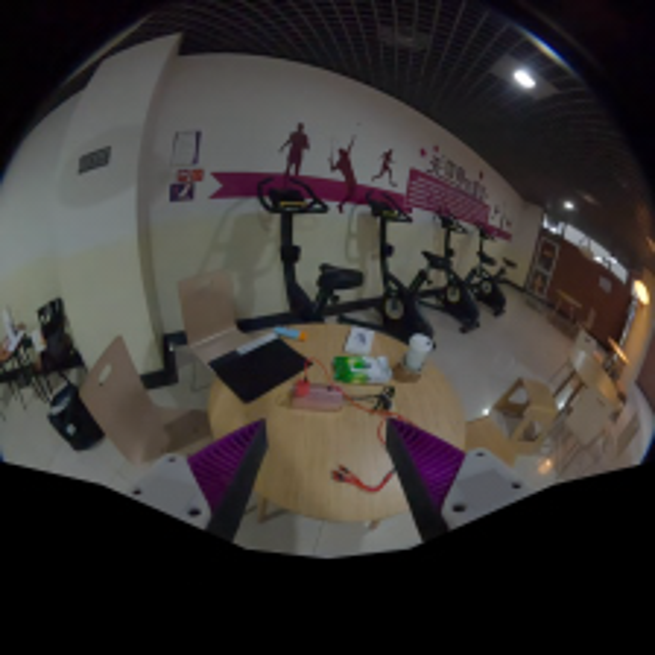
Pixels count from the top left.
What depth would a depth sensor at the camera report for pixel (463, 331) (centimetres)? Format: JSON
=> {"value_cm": 308}
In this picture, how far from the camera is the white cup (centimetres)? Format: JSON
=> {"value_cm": 91}
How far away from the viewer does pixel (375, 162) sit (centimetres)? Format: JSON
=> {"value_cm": 227}
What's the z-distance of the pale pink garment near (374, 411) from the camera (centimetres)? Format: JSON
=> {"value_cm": null}
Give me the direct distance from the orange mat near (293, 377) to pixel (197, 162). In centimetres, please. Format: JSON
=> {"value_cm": null}
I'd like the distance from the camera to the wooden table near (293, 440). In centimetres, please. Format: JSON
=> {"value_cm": 67}
